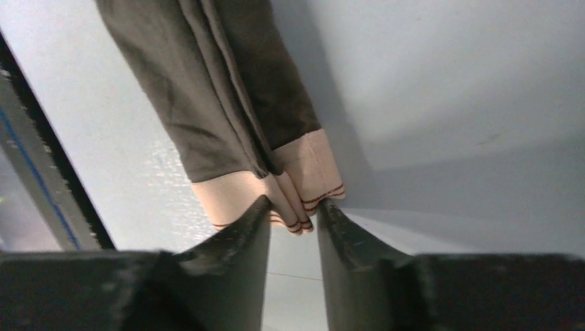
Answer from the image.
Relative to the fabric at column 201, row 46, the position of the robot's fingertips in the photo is lower.
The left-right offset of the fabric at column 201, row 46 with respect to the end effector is 39 millimeters left.
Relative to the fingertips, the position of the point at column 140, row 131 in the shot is higher.
